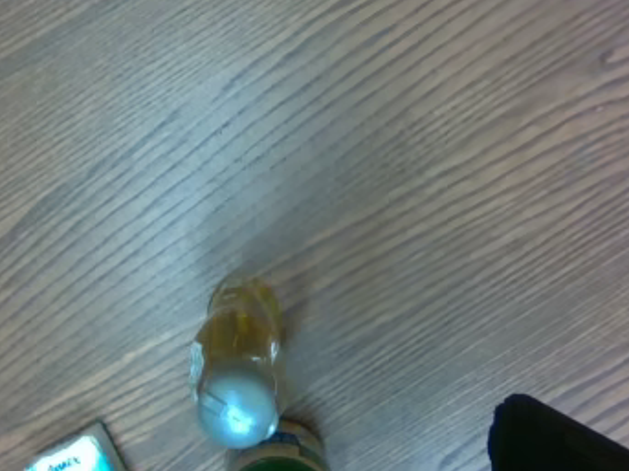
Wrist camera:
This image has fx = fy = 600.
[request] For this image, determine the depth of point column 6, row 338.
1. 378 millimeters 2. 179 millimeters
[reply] 1. 378 millimeters
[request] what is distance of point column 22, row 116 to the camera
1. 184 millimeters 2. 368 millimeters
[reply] 2. 368 millimeters
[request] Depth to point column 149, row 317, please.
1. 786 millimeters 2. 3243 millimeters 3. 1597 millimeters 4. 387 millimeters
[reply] 4. 387 millimeters
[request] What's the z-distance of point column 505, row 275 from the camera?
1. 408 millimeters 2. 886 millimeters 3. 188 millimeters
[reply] 1. 408 millimeters
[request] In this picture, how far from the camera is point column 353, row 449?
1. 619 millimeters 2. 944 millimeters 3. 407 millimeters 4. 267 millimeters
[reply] 3. 407 millimeters
